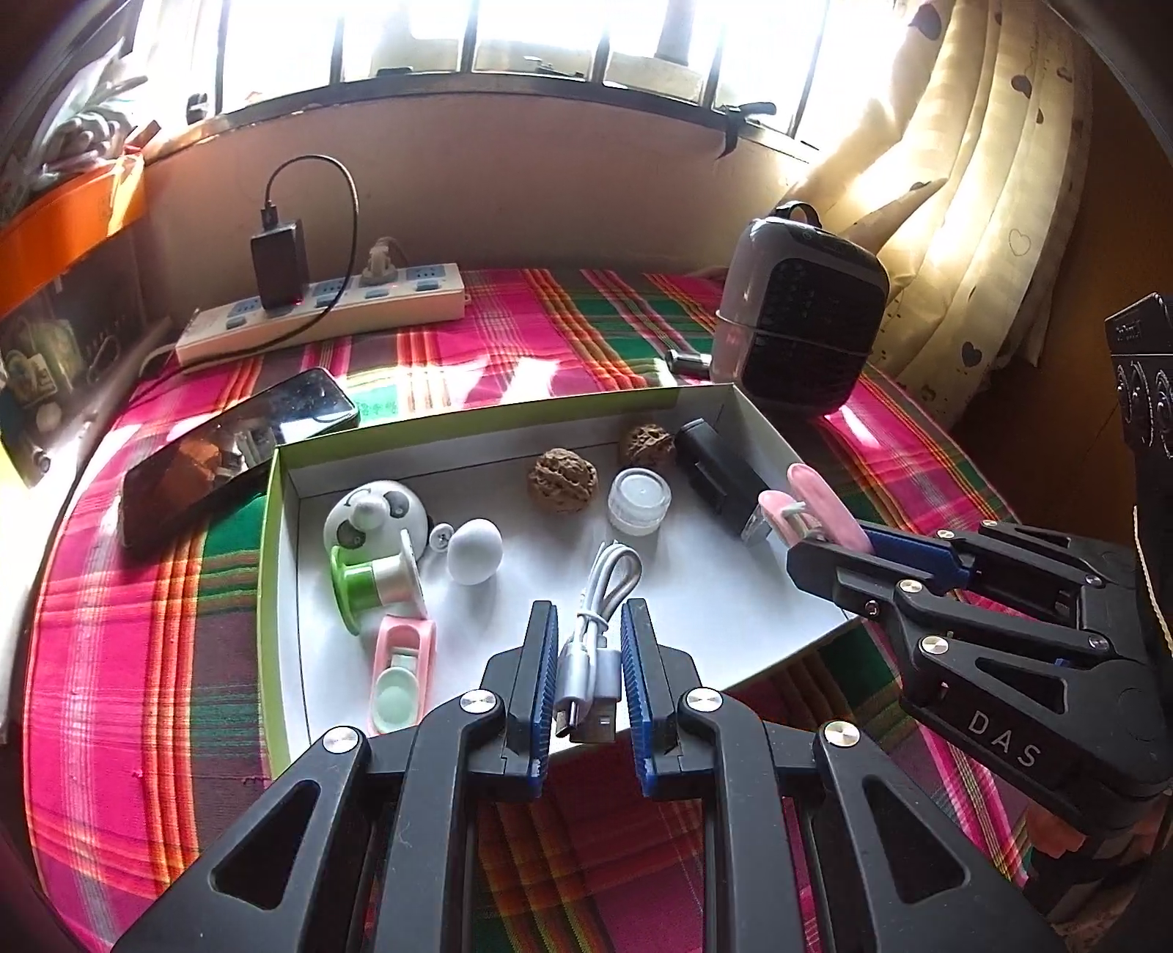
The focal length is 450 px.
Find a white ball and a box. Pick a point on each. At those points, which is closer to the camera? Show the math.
White ball: pixel (474, 547), depth ≈ 16.2 cm
Box: pixel (723, 600), depth ≈ 18.8 cm
Compare the depths: 16.2 < 18.8
Answer: white ball
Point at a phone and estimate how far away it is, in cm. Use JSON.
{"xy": [218, 465], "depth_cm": 18.1}
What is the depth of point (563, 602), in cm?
17.7
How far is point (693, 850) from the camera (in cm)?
11.6
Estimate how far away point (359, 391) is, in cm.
25.0
